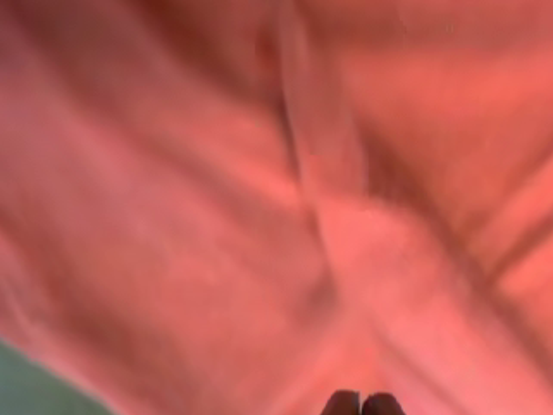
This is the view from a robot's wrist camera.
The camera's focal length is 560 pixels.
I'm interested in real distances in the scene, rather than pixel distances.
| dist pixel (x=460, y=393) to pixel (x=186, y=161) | 4.4 inches. |
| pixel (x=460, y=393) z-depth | 6.8 inches. |
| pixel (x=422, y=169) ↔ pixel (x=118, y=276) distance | 3.8 inches. |
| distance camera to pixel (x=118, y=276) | 6.9 inches. |
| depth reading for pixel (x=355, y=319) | 6.7 inches. |
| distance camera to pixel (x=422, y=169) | 6.4 inches. |
